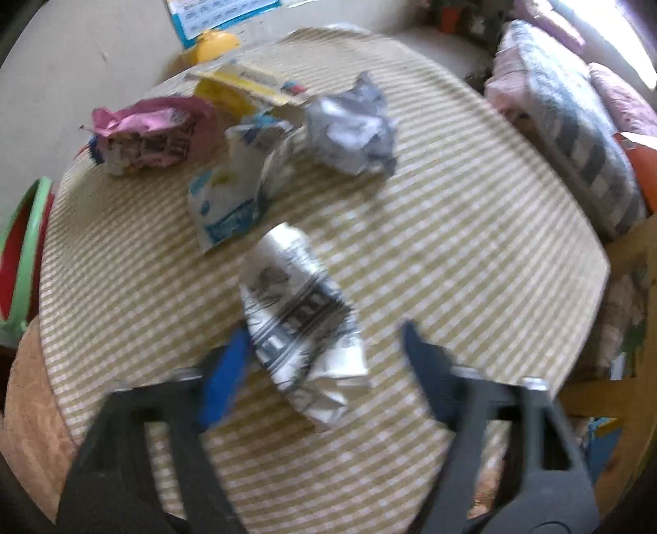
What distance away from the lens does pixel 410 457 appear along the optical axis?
0.105 meters

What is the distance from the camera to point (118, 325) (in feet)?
0.443

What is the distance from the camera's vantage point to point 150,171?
0.599 ft

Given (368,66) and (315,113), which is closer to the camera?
(315,113)

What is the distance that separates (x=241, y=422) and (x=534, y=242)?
241 millimetres

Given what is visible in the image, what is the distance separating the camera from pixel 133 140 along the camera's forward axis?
0.149m

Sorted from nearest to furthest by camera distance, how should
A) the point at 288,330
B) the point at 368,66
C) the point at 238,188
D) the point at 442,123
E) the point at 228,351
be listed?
the point at 228,351 → the point at 288,330 → the point at 238,188 → the point at 442,123 → the point at 368,66

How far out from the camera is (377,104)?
13.4 centimetres

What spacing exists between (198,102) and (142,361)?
194mm

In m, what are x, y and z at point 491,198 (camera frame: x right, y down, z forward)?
(0.130, -0.046, 0.165)

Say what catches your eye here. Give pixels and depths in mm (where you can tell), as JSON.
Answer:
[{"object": "crumpled grey wrapper", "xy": [353, 132], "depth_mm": 120}, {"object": "crumpled black-and-white printed wrapper", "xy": [302, 329], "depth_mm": 110}, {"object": "bin", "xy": [25, 251]}, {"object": "pink wrapper", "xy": [148, 132], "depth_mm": 143}, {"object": "yellow carton", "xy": [242, 88], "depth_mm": 148}, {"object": "striped counter", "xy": [452, 230], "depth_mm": 156}]

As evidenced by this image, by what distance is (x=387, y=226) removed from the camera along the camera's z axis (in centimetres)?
15.7

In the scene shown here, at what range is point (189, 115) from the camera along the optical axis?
0.505ft

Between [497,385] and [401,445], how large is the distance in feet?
0.261

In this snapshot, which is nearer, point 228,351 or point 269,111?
point 228,351

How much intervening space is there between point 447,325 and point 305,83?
0.832ft

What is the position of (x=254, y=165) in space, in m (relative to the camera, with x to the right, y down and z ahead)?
(-0.042, -0.053, 0.135)

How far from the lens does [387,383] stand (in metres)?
0.124
